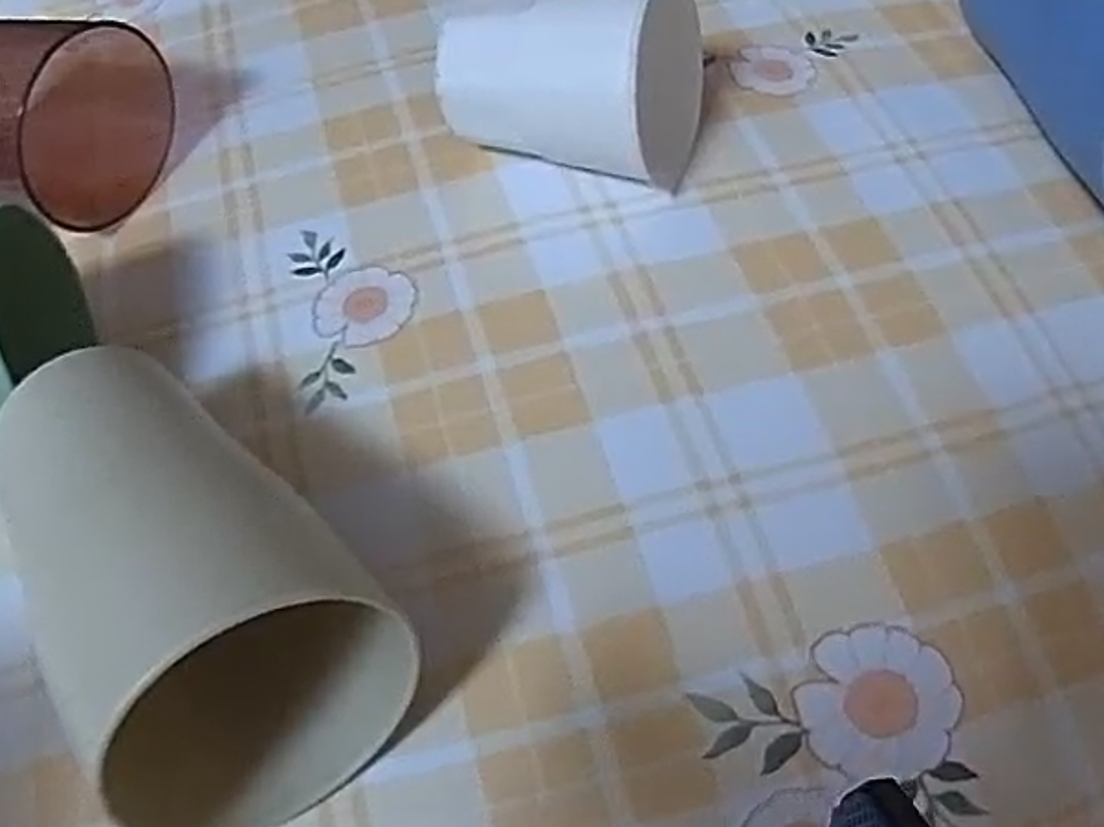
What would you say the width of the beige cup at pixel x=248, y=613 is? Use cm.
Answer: The beige cup at pixel x=248, y=613: about 6.2 cm.
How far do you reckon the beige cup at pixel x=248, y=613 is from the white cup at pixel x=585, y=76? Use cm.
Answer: roughly 18.5 cm
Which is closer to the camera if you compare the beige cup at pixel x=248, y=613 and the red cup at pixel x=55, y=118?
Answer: The closer one is the beige cup.
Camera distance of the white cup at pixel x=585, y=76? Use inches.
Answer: It's about 11.5 in away.
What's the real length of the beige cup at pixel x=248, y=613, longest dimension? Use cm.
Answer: Roughly 11.7 cm.
